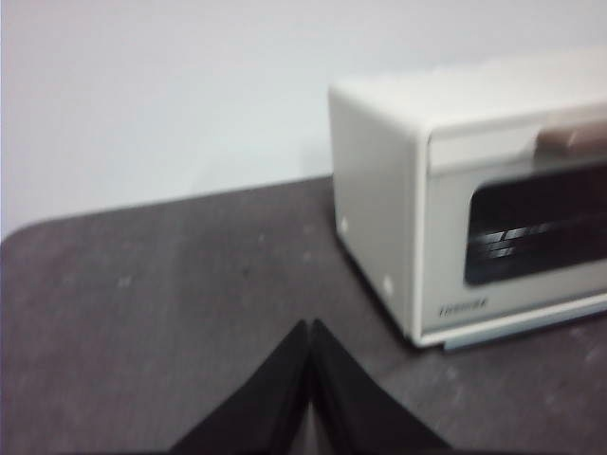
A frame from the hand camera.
With respect to the gripper tips, the lateral displacement of the handle is 153 millimetres right.
Moving straight along its axis, the tool tip reaches the level of the handle after 149 millimetres.
Aligning the fingers with the handle, as seen in the wrist camera, takes a vertical move of 31 millimetres up.
